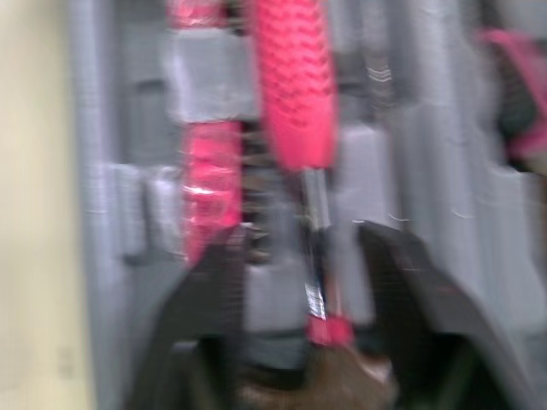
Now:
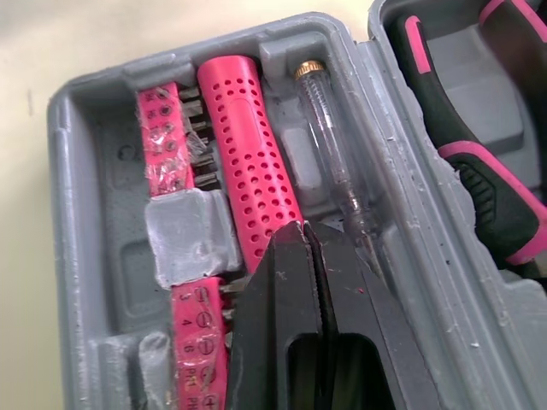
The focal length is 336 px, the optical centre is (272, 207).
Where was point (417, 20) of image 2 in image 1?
out of view
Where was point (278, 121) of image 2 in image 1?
out of view
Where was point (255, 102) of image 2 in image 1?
out of view
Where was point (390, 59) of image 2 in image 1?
out of view
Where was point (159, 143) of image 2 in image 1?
out of view
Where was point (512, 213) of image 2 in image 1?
[526, 110]
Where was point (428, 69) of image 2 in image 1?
out of view
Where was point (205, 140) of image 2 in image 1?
out of view
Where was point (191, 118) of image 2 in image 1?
out of view
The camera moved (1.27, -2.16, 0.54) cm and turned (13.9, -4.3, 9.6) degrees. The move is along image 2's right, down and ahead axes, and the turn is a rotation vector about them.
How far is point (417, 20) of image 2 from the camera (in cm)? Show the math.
Same point in image 1: out of view, so can't triangulate
Depth by eye ≈ 12.4 cm
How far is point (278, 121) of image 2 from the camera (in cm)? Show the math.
Same point in image 1: out of view, so can't triangulate
Depth by eye ≈ 12.9 cm
